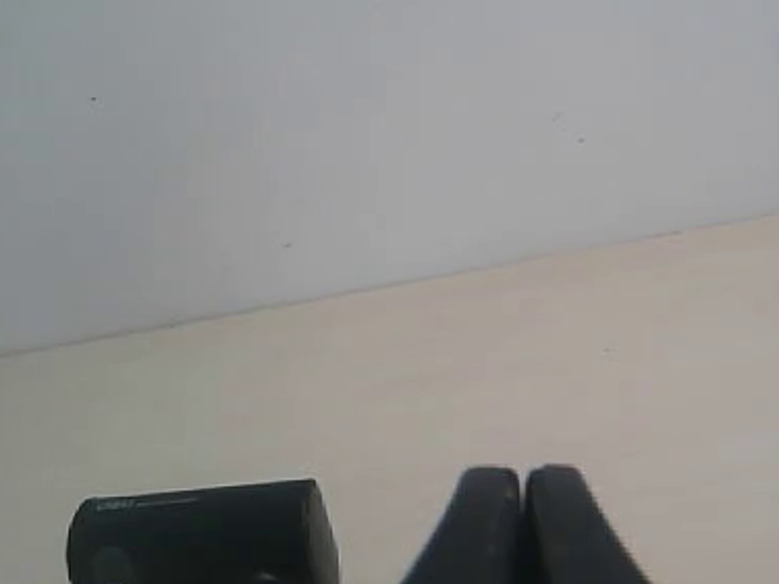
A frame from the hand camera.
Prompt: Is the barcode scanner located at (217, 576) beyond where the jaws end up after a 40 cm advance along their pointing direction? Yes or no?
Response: no

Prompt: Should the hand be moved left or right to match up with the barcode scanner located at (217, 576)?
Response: left

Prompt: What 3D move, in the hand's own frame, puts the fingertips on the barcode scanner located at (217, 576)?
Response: left 11.3 cm, then down 17.7 cm, then forward 22.4 cm

